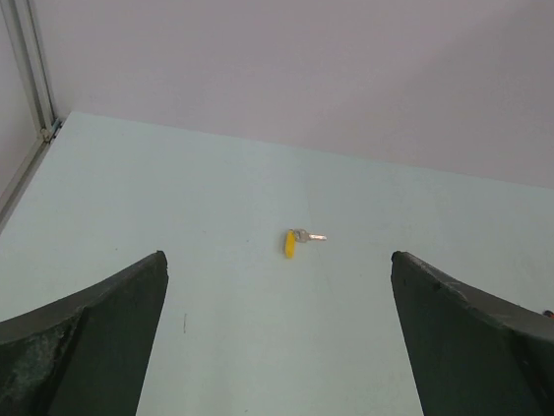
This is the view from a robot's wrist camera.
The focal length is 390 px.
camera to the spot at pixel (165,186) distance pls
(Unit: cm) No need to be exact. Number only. 59
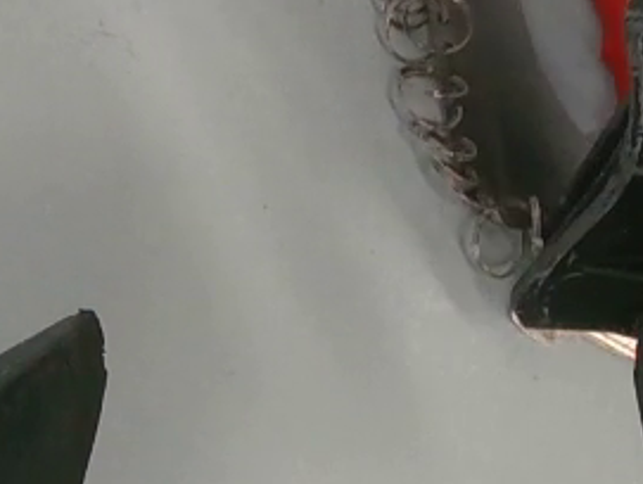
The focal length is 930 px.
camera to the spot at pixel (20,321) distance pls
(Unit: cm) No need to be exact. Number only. 27
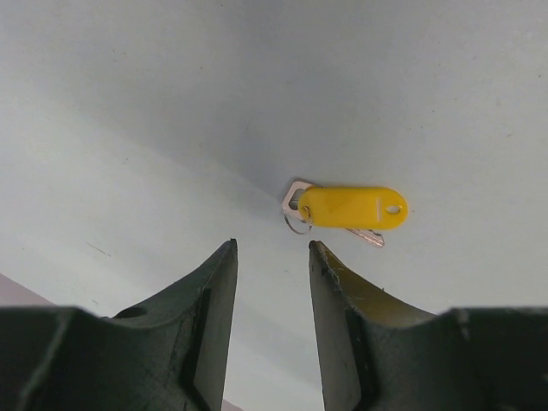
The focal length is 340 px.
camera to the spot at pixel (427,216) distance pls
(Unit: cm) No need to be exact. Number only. 14
